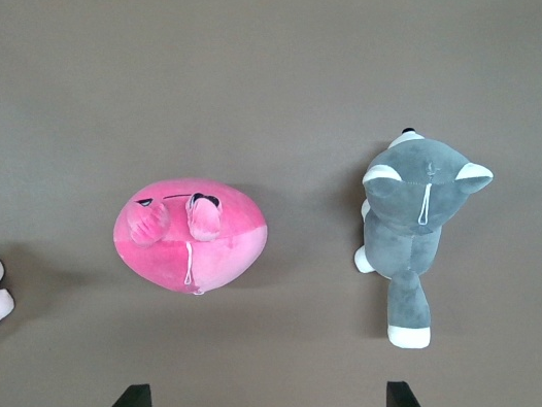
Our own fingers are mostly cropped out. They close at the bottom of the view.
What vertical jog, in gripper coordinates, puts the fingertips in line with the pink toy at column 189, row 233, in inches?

up 1.6

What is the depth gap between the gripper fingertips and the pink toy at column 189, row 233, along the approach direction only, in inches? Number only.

10.6

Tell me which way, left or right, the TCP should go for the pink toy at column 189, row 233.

left

